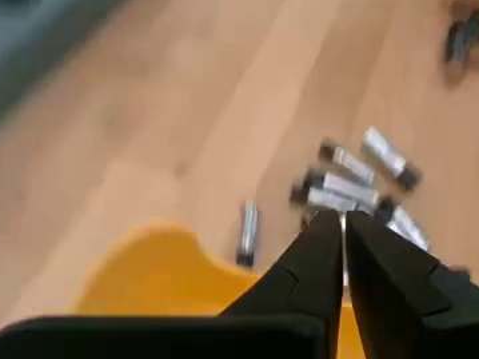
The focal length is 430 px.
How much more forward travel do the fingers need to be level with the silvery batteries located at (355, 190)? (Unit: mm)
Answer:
159 mm
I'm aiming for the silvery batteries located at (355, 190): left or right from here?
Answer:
right
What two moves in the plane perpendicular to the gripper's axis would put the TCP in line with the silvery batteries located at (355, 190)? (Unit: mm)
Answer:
right 23 mm, down 60 mm
